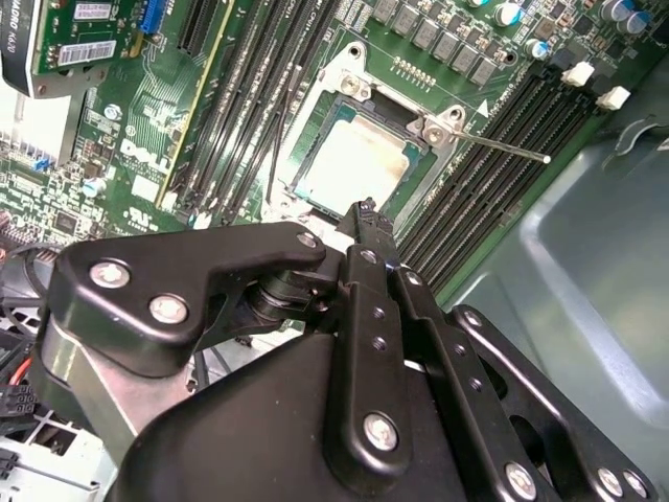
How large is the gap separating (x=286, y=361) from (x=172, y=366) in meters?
0.020

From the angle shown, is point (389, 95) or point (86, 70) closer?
point (86, 70)

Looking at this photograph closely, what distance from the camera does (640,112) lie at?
18.1cm

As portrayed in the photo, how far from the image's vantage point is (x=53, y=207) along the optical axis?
23.6 cm

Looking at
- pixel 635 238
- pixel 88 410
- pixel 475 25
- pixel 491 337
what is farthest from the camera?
pixel 475 25

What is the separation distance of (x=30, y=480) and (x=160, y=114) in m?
0.217

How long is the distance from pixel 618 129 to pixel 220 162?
19.1 centimetres

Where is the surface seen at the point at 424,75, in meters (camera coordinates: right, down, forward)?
(0.042, -0.079, 0.190)

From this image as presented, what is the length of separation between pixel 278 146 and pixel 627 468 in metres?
0.181

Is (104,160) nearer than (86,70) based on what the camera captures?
No

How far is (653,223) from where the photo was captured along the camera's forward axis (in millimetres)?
153

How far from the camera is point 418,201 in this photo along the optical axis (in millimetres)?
220

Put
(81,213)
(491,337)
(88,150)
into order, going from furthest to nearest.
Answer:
(81,213), (88,150), (491,337)

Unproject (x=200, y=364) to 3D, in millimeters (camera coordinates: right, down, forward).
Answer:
(-77, 68, 241)

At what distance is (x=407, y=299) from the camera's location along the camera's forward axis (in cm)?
11.7

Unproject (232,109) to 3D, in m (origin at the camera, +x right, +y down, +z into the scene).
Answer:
(-0.049, -0.067, 0.200)

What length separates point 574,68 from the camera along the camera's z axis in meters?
0.170

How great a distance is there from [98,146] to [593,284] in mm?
243

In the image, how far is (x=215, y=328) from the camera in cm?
9.8

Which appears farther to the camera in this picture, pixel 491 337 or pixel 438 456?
pixel 491 337

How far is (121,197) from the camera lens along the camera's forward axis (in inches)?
9.07

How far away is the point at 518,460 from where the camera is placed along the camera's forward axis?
0.071 metres

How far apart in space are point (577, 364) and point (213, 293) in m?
0.137
